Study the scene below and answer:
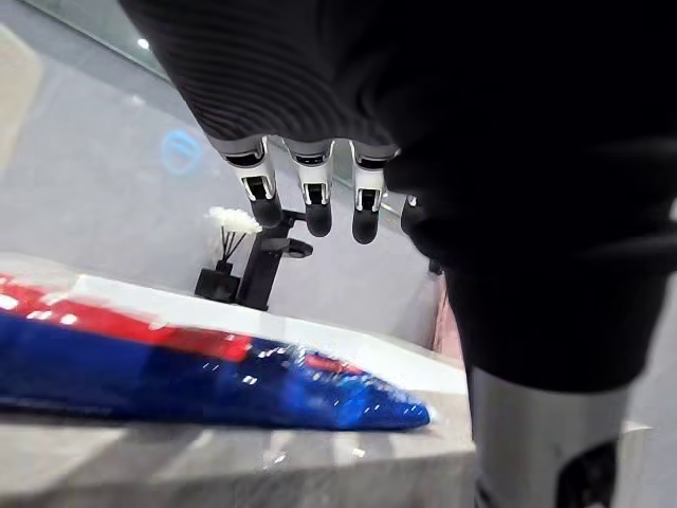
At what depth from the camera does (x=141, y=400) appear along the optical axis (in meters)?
0.07

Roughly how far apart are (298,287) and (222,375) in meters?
0.56

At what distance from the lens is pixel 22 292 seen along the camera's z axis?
2.97 inches

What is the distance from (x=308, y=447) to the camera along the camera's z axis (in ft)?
0.27

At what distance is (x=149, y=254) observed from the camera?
0.47 metres

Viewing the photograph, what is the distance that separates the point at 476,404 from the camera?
60 mm

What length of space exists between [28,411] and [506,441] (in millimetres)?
90

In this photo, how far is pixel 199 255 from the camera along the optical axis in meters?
0.51

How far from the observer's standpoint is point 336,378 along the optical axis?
106 mm

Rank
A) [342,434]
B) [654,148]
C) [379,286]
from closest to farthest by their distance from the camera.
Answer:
[654,148] < [342,434] < [379,286]

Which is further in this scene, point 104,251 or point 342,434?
point 104,251

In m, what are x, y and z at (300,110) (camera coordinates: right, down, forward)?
(-0.010, -0.033, 0.068)

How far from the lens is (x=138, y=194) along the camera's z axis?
1.491ft

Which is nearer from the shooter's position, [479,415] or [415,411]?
[479,415]

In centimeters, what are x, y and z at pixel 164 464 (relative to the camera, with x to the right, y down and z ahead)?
(-3.4, 3.7, 6.0)

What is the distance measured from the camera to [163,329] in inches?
3.42

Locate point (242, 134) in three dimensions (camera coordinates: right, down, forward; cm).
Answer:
(-2.9, -3.6, 8.8)

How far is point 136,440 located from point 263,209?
0.12m

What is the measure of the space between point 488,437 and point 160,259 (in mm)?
521

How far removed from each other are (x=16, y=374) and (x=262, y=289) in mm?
461

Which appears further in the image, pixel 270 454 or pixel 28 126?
pixel 28 126

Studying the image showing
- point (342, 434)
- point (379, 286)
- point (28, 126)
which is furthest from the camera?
point (379, 286)

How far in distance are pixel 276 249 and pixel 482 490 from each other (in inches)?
18.24
